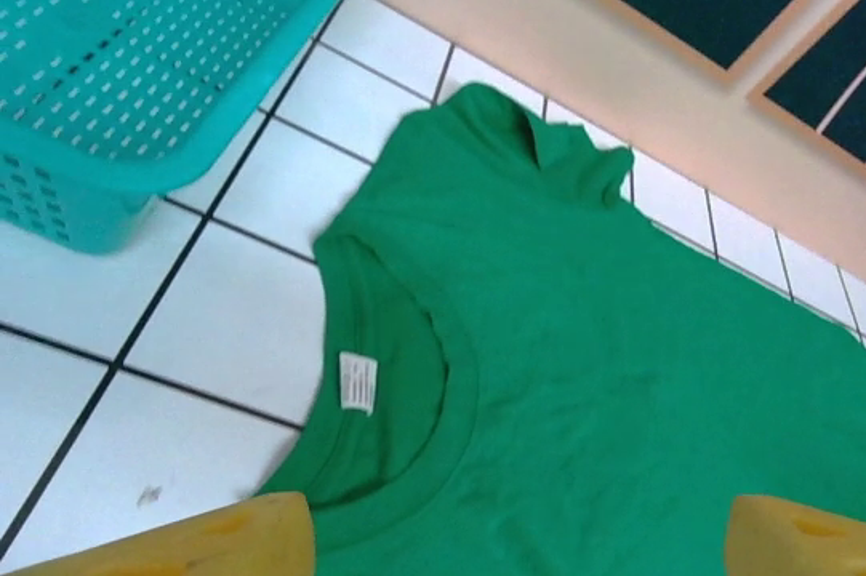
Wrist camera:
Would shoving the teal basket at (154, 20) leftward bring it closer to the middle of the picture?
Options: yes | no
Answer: no
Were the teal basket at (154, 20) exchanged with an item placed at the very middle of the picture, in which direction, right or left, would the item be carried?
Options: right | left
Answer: left
